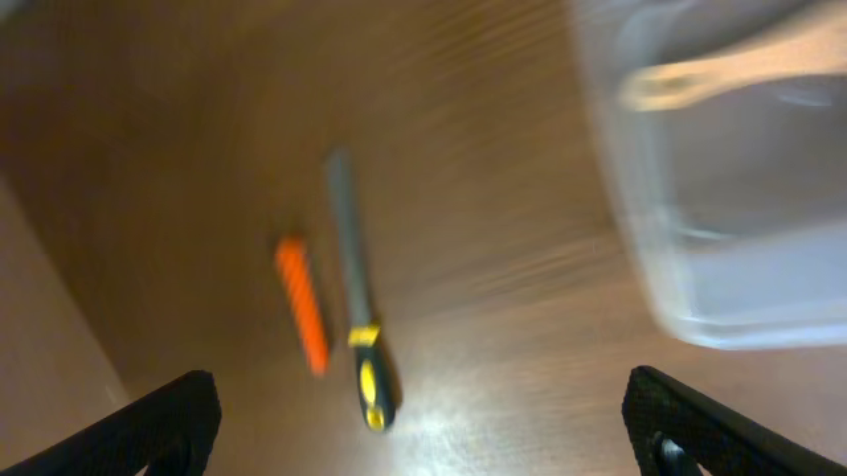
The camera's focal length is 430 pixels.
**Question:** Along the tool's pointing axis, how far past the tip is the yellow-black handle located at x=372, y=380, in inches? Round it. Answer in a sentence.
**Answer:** Ignoring sideways offset, the yellow-black handle located at x=372, y=380 is ahead of the fingertips along the gripper's pointing direction by 9 inches.

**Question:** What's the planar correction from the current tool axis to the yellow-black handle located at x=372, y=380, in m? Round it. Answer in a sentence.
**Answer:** The in-plane displacement from the gripper axis to the yellow-black handle located at x=372, y=380 amounts to 0.05 metres to the left and 0.21 metres down.

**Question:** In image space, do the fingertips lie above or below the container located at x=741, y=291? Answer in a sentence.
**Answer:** The fingertips appear below the container located at x=741, y=291 in the camera image.

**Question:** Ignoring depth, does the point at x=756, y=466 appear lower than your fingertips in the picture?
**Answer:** Yes.

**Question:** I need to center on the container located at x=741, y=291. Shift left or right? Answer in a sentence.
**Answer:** Horizontally, the container located at x=741, y=291 is offset from the gripper to the right.

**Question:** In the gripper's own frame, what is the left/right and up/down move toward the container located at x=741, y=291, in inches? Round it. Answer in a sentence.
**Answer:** To line the gripper up with the container located at x=741, y=291 in its own frame, it should move 8 inches to the right and 3 inches down.

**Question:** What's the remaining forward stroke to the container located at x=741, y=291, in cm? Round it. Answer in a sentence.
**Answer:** Depth-wise, along the approach, the container located at x=741, y=291 lies in front of the fingers by 17 centimetres.

